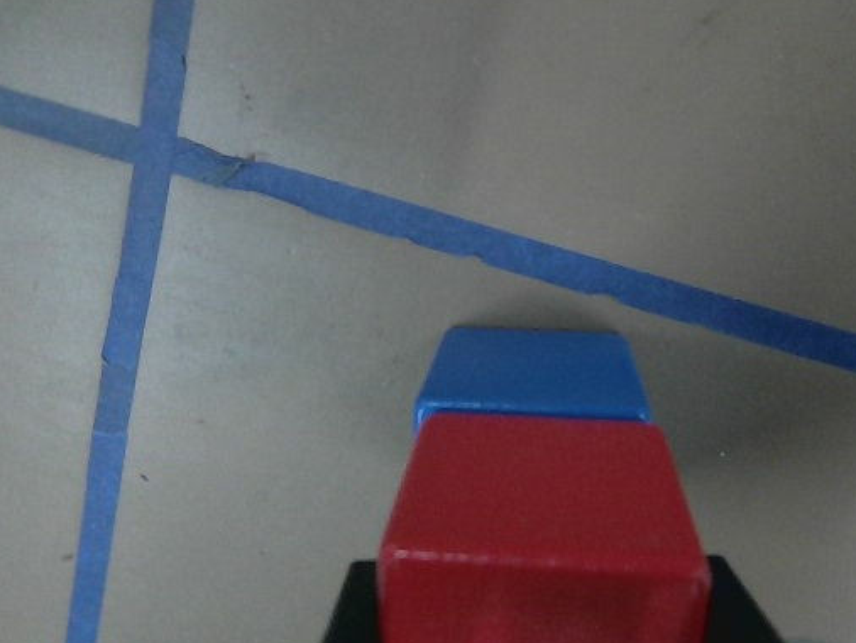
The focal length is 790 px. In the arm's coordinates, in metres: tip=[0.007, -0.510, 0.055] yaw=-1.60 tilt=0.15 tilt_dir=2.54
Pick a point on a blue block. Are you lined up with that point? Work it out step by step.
Blue block: at (525, 373)
Going straight down, the gripper lands at: (535, 598)
Error right in the picture ≈ -0.002 m
Error up in the picture ≈ 0.039 m
Picture right, in the arm's axes = (cos(yaw), sin(yaw)) = (cos(-1.60), sin(-1.60)) = (-0.029, -1.000)
Picture up, in the arm's axes = (-sin(yaw), cos(yaw)) = (1.000, -0.029)
Move = error right × picture right + error up × picture up = -0.002 × (-0.029, -1.000) + 0.039 × (1.000, -0.029) = (0.039, 0.001) m
Goal = tip + move = (0.007, -0.510) + (0.039, 0.001) = (0.046, -0.509) m
Distance to move = √(0.039² + 0.001²) = 0.039 m
Lined up (within 0.02 m)? 0.039 ≥ 0.02, so no
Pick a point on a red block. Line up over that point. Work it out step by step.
Red block: at (547, 577)
Going straight down, the gripper lands at: (535, 598)
Error right in the picture ≈ 0.002 m
Error up in the picture ≈ 0.026 m
Picture right, in the arm's axes = (cos(yaw), sin(yaw)) = (cos(-1.60), sin(-1.60)) = (-0.029, -1.000)
Picture up, in the arm's axes = (-sin(yaw), cos(yaw)) = (1.000, -0.029)
Move = error right × picture right + error up × picture up = 0.002 × (-0.029, -1.000) + 0.026 × (1.000, -0.029) = (0.026, -0.003) m
Goal = tip + move = (0.007, -0.510) + (0.026, -0.003) = (0.033, -0.513) m
Distance to move = √(0.026² + (-0.003)²) = 0.026 m
Lined up before moving (within 0.02 m)? 0.026 ≥ 0.02, so no
